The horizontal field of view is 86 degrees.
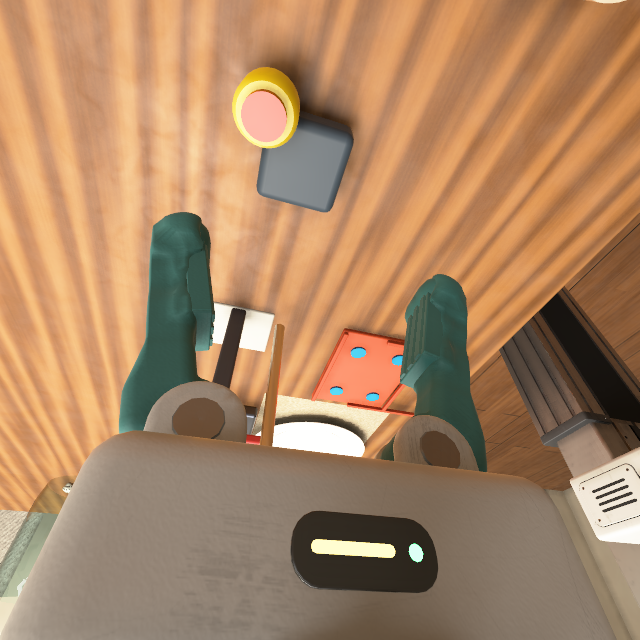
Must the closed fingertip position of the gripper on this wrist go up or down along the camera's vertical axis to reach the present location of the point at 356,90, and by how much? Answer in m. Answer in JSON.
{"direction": "up", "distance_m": 0.213}

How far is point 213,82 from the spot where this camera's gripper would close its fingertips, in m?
0.325

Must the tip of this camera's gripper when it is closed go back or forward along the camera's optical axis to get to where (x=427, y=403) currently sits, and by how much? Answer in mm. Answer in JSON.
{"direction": "back", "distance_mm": 33}

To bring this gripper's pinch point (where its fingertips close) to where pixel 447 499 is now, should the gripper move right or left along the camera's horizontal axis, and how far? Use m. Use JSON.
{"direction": "right", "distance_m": 0.020}

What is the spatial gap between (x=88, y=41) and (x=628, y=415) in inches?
37.44

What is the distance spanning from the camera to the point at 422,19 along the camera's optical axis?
0.305 m

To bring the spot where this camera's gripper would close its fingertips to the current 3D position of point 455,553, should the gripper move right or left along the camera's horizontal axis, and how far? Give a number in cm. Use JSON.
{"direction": "right", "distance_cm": 1.9}

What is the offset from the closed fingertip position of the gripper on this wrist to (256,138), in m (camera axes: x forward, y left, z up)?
(0.191, 0.057, 0.148)

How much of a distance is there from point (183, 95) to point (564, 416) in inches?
30.53

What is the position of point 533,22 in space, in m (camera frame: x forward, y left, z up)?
(0.307, -0.192, 0.267)

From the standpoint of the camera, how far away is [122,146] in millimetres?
382

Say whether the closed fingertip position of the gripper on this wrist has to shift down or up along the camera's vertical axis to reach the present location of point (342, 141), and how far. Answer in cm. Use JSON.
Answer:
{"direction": "up", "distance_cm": 16.0}

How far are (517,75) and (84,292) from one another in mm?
628

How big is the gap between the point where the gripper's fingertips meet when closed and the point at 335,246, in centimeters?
36.3

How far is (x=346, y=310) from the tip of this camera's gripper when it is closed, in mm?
442

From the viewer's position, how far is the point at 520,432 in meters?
2.551

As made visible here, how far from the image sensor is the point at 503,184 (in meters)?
0.411

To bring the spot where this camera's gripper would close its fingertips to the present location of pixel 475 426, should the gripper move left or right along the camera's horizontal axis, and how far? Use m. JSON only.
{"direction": "right", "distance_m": 0.039}

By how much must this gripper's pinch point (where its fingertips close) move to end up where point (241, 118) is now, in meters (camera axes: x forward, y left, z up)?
(0.179, 0.068, 0.160)

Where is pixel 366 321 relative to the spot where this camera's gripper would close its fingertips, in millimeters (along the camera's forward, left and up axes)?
(458, -80, -20)
